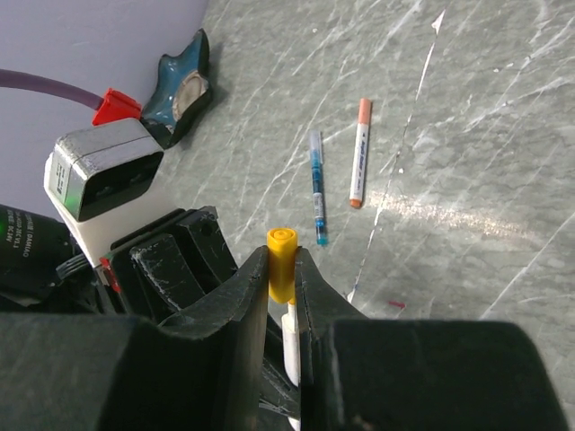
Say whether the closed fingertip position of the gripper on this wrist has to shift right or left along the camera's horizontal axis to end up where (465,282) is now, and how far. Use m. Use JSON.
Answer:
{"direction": "right", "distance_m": 0.150}

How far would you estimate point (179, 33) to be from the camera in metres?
0.713

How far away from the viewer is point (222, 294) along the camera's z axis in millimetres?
95

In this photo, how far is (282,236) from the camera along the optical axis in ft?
0.465

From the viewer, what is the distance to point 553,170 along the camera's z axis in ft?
0.892

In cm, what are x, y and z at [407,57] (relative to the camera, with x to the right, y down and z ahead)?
(12.2, -16.8, 37.9)

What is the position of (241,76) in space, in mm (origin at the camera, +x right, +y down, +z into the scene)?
(-85, -222, 570)

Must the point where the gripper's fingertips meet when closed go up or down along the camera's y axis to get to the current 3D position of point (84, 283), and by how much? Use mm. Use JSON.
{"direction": "down", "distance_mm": 27}

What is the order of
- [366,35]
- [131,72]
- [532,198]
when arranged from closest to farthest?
1. [532,198]
2. [366,35]
3. [131,72]

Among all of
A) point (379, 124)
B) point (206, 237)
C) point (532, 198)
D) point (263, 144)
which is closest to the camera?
point (206, 237)

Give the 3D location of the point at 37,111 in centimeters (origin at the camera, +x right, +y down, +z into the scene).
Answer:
(-42.4, -16.8, 57.7)

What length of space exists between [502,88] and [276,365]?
29.9 cm

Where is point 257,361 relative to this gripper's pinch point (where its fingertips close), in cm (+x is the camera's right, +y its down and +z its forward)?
(-0.5, 2.5, -4.6)

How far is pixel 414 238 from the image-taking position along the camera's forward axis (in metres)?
0.331

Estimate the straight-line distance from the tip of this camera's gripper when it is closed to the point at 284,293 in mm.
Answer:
15

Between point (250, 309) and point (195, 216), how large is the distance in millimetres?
125

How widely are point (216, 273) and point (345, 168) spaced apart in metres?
0.241

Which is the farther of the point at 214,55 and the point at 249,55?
the point at 214,55

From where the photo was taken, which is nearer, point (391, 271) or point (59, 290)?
point (59, 290)

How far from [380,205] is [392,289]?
8.5cm

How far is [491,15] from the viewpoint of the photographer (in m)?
0.329

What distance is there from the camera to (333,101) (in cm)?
43.2

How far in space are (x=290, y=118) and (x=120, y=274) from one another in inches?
13.76

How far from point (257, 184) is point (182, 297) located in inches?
12.60

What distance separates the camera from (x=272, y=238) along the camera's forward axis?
0.142m

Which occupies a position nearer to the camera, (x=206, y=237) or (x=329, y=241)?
(x=206, y=237)

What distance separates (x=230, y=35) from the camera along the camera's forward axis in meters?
0.621
